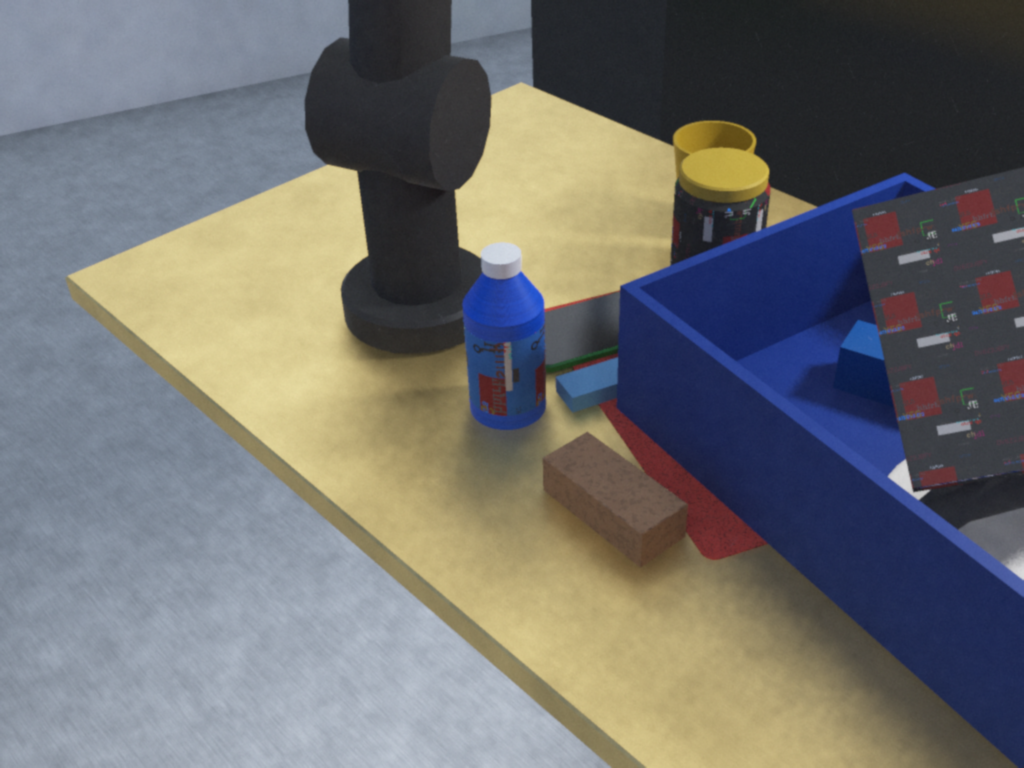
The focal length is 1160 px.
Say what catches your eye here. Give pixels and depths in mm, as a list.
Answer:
- bottle [505,342]: 879 mm
- jar [718,200]: 1002 mm

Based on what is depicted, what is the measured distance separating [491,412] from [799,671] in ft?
1.036

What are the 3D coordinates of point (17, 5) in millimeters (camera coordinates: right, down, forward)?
(-1414, -1082, 3323)

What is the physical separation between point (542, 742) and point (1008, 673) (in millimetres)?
1223

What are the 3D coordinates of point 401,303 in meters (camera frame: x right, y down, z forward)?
(-0.096, -0.070, 1.015)

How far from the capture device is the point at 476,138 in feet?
3.127

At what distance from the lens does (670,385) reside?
86.3 centimetres

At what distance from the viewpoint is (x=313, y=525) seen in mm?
2178

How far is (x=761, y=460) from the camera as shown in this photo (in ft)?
2.610

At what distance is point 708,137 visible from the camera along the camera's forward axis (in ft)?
3.749

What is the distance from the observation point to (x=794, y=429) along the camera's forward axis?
75.0cm

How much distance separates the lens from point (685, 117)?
166.0 centimetres

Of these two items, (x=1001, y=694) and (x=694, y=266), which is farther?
(x=694, y=266)

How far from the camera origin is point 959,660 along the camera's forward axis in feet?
2.270

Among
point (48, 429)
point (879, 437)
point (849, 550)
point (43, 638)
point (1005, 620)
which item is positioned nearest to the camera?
point (1005, 620)

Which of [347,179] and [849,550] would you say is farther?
[347,179]

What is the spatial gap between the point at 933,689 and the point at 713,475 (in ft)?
0.702

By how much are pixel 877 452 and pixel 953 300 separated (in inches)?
6.28
